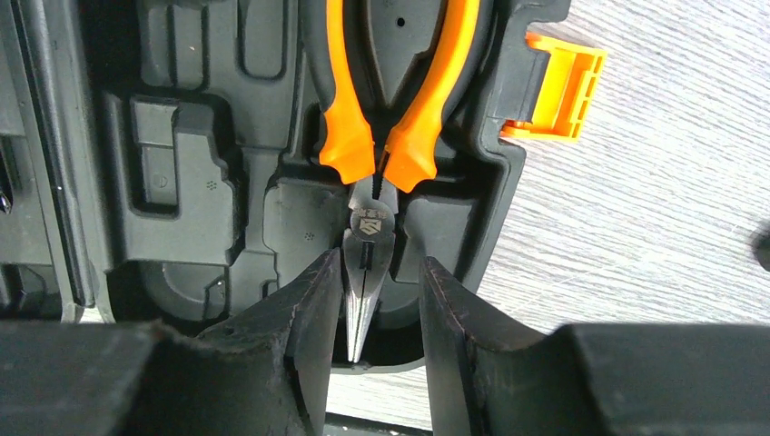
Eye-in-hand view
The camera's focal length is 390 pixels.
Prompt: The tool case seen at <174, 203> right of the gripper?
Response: No

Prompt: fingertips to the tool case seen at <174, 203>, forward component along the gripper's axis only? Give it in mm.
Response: The tool case seen at <174, 203>: 15mm.

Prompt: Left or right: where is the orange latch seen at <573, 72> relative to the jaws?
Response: Right, no doubt.

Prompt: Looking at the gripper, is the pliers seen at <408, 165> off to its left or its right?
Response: Right for the pliers seen at <408, 165>.

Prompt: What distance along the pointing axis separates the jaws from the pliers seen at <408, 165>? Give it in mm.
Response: That'd be 17mm.

